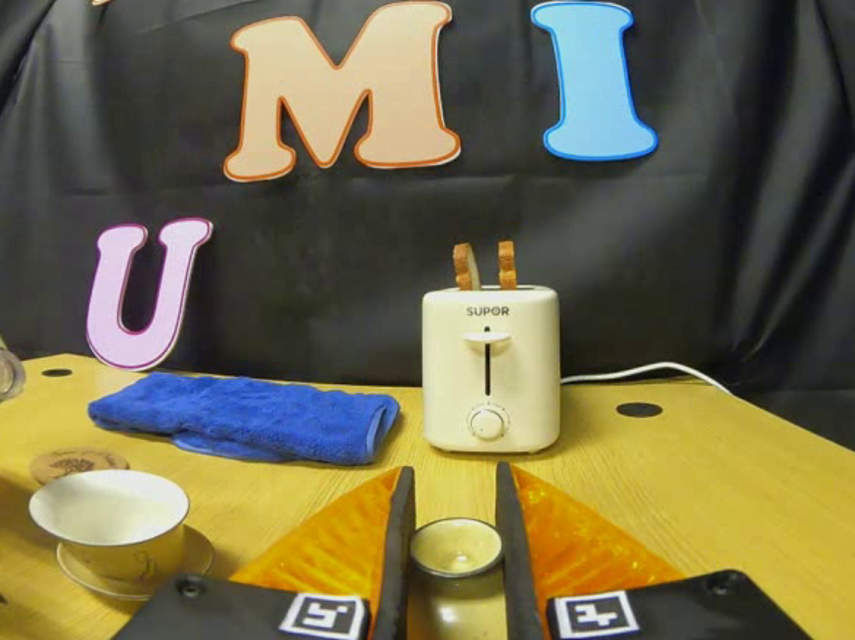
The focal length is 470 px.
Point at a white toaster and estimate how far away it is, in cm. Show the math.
Location: (488, 328)
Endpoints: (423, 368), (559, 368)
Size in pixels = 559 − 423 = 136 px
Real size ≈ 12.8 cm
Depth = focal length × real size ÷ size in pixels = 470 × 12.8 ÷ 136 = 44.2 cm
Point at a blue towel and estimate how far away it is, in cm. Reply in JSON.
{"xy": [247, 420], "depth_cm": 42.0}
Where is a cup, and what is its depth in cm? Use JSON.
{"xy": [455, 588], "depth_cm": 9.3}
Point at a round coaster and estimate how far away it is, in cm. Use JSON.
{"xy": [85, 459], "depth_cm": 29.7}
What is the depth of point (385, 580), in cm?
7.7
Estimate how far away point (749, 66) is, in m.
0.616
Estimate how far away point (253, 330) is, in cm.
76.8
